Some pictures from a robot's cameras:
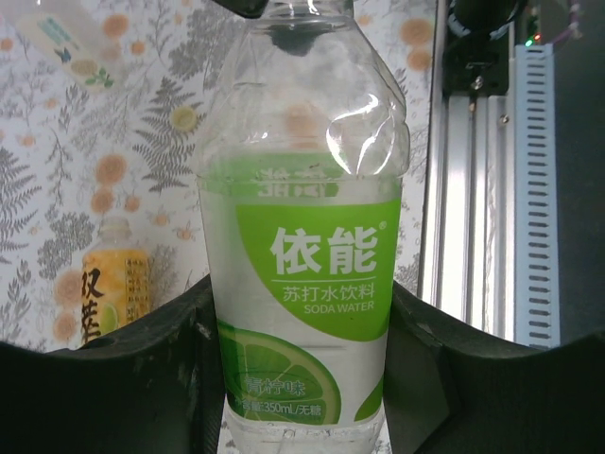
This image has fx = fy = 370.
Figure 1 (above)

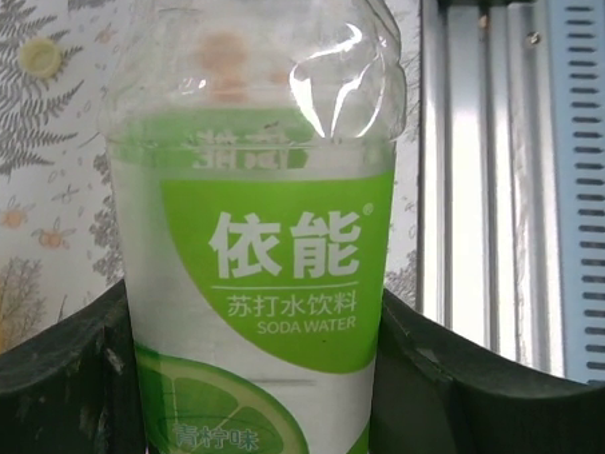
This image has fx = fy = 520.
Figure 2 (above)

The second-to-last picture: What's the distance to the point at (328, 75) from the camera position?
It's roughly 85 millimetres from the lens.
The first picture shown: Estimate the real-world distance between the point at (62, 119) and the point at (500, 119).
Roughly 537 millimetres in a straight line.
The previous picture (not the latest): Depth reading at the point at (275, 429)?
It's about 114 millimetres away.
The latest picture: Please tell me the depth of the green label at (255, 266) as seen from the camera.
I'd estimate 90 millimetres.
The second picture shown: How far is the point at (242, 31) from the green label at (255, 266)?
40 millimetres or so.
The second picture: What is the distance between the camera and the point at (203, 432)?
The depth is 105 millimetres.
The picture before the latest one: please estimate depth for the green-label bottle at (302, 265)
About 90 millimetres.
